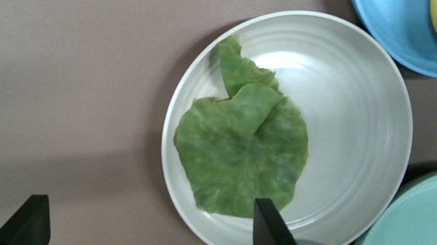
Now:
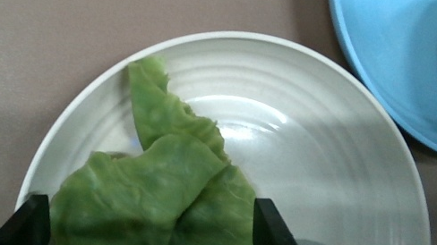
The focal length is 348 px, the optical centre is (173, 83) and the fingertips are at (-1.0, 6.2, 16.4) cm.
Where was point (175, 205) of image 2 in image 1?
[253, 125]
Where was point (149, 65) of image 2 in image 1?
[230, 42]
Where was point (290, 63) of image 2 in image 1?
[321, 25]
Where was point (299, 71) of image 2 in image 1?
[327, 30]
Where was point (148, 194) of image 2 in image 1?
[236, 120]
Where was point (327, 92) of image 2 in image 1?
[346, 42]
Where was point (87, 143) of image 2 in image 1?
[191, 94]
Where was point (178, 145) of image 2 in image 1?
[253, 89]
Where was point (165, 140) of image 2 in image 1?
[245, 88]
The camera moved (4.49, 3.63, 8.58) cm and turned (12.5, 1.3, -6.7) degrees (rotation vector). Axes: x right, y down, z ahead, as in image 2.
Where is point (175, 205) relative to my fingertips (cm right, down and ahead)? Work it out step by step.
In image 1: (253, 125)
Lens distortion: small
Corrected for the turn = (253, 125) rotated by (-12.5, -1.3, 6.7) degrees = (239, 214)
Disparity in x = 239 - 175 = 64 px
Pixels from centre = 239 - 173 = 66 px
Depth = (focal length × move right - pixels from centre × move ahead) / disparity = (348 × 4.49 - 66 × 8.58) / 64 = (1562.52 - 566.28) / 64 = 996.24 / 64 = 15.6 cm
Right of the camera = (x - centre x) × depth / focal length = (175 - 173) × 15.6 / 348 = 0.1 cm
Down from the camera = (y - centre y) × depth / focal length = (205 - 83) × 15.6 / 348 = 5.5 cm
From the fingertips = (right, down, depth) - fingertips = (0.1, 5.5, 15.6) - (-1.0, 6.2, 16.4) = (1.1, -0.7, -0.8) cm
Would the fingertips close on that exact spot? yes
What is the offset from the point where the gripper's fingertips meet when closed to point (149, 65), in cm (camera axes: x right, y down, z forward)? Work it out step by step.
In image 1: (230, 42)
Lens distortion: small
Corrected for the turn = (230, 42) rotated by (-12.5, -1.3, 6.7) degrees = (222, 125)
Disparity in x = 222 - 149 = 73 px
Pixels from centre = 222 - 173 = 49 px
Depth = (focal length × move right - pixels from centre × move ahead) / disparity = (348 × 4.49 - 49 × 8.58) / 73 = (1562.52 - 420.42) / 73 = 1142.1 / 73 = 15.6 cm
Right of the camera = (x - centre x) × depth / focal length = (149 - 173) × 15.6 / 348 = -1.1 cm
Down from the camera = (y - centre y) × depth / focal length = (65 - 83) × 15.6 / 348 = -0.8 cm
From the fingertips = (right, down, depth) - fingertips = (-1.1, -0.8, 15.6) - (-1.0, 6.2, 16.4) = (-0.1, -7.0, -0.8) cm
Would the fingertips close on that exact spot? no
